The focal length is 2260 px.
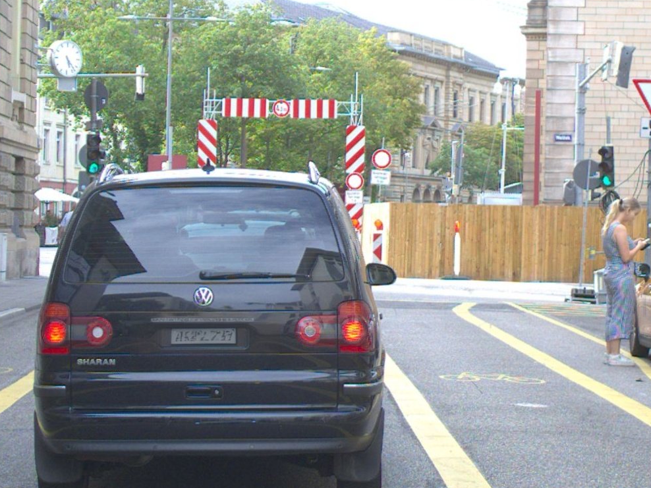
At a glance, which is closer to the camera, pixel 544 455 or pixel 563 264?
pixel 544 455

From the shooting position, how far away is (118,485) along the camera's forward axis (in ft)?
38.1

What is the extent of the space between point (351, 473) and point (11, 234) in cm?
3529

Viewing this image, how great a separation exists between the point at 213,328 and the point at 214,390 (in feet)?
0.94

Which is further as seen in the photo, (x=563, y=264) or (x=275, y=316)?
(x=563, y=264)

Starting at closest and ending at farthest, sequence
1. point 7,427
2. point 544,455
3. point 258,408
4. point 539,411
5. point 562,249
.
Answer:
point 258,408 → point 544,455 → point 7,427 → point 539,411 → point 562,249

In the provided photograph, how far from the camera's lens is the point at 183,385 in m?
10.6

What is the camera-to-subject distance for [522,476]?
1327cm

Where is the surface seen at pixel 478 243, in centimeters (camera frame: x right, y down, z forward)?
(401, -1, 5919)

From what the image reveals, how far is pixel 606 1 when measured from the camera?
63.9m

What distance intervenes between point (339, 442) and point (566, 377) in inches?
449

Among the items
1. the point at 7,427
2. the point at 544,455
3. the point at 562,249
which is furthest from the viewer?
the point at 562,249

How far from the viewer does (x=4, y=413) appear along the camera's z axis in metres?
17.0

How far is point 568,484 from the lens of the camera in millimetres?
12964

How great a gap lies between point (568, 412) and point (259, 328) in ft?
24.6

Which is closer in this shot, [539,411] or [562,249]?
[539,411]

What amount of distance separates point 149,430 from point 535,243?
4890cm

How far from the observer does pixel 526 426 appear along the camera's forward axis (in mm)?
16389

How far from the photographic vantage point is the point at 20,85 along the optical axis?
46.8m

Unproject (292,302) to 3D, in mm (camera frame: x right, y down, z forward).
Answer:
(-157, 275, 10612)

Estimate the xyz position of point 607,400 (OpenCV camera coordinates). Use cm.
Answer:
(239, 131, 1914)

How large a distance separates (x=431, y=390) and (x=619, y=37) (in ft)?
151

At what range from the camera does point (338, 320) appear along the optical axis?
10.6 meters
